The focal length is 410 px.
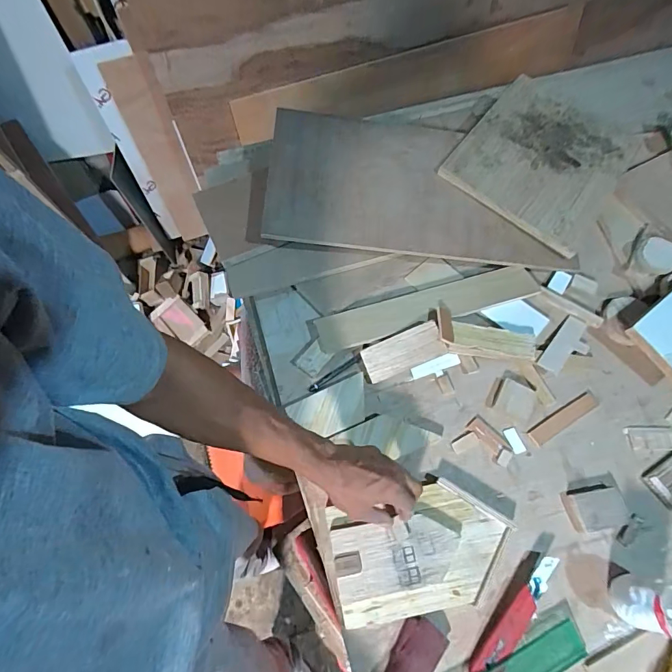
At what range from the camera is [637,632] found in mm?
509

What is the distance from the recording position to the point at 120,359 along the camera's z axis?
0.30 m

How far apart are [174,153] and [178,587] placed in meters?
1.33

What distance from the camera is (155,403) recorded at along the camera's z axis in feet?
1.18

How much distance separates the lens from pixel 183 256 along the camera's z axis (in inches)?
63.46

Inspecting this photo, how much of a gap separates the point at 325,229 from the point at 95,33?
1046mm

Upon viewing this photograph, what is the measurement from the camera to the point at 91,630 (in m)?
0.24

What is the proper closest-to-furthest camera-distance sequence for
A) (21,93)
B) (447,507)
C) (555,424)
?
(447,507)
(555,424)
(21,93)

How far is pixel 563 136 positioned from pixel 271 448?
79.2 cm

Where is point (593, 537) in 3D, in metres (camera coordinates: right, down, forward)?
(0.352, 0.276, 0.563)

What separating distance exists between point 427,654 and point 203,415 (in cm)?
39.8

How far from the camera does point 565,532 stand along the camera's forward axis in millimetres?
566

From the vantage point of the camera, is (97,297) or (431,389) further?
(431,389)

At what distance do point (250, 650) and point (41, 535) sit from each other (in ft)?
2.04

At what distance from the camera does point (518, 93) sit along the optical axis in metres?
0.82

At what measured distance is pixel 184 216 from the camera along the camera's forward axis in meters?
1.52

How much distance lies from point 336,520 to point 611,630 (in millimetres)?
367

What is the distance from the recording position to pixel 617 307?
2.264 feet

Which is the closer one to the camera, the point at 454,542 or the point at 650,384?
the point at 454,542

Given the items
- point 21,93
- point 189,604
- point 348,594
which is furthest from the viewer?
point 21,93

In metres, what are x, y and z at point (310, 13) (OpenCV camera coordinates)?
(-0.070, -0.895, 1.135)

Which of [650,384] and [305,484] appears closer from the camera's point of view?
[305,484]

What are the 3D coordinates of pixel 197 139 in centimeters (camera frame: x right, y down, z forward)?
(-42.0, -59.7, 124.0)
